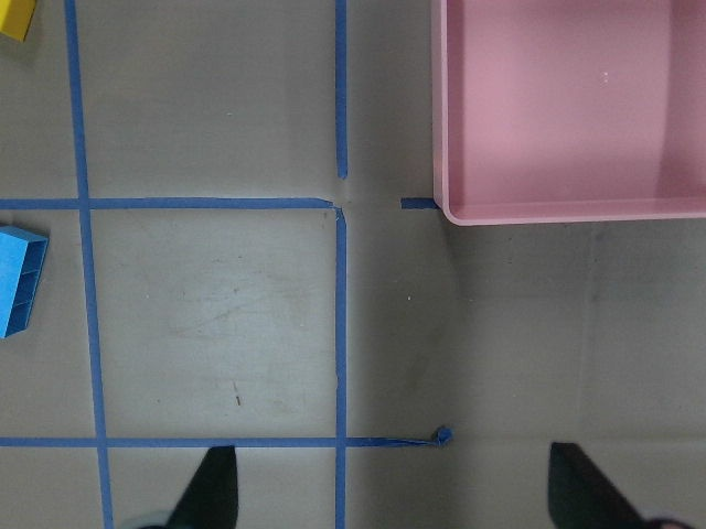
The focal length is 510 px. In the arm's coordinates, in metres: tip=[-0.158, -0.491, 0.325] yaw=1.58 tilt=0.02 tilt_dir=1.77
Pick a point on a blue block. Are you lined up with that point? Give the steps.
Blue block: at (23, 248)
Where the gripper would land: (366, 288)
Offset right in the image ≈ -0.305 m
Offset up in the image ≈ 0.049 m
Image right, in the arm's axes = (cos(yaw), sin(yaw)) = (cos(1.58), sin(1.58)) = (-0.009, 1.000)
Image up, in the arm's axes = (-sin(yaw), cos(yaw)) = (-1.000, -0.009)
Move = offset right × image right + offset up × image up = -0.305 × (-0.009, 1.000) + 0.049 × (-1.000, -0.009) = (-0.046, -0.305) m
Goal = tip + move = (-0.158, -0.491) + (-0.046, -0.305) = (-0.204, -0.796) m
Length of the move = √((-0.046)² + (-0.305)²) = 0.308 m
Lined up (within 0.02 m)? 0.308 ≥ 0.02, so no
